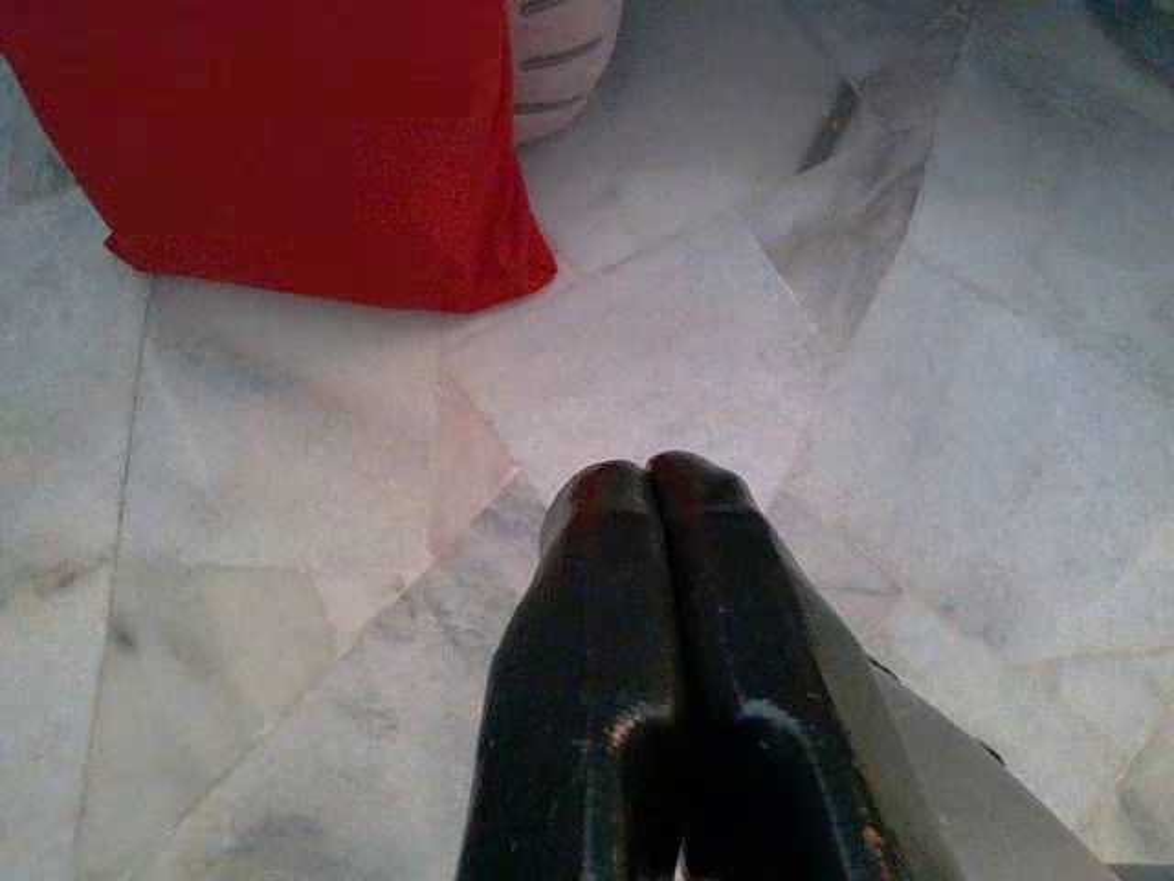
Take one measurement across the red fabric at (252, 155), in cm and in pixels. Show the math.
Physical span ≈ 32.7 cm
Endpoints: (63, 155), (514, 155)
Span in the image = 514 − 63 = 451 px
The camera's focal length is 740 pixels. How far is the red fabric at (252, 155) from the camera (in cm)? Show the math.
Distance from the camera = focal length × physical span ÷ span in the image = 740 × 32.7 ÷ 451 = 53.7 cm
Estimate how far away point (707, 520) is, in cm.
7.2
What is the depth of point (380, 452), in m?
0.66
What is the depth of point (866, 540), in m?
0.66
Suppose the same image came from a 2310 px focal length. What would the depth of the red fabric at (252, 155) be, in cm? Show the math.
Distance from the camera = focal length × physical span ÷ span in the image = 2310 × 32.7 ÷ 451 = 167.5 cm
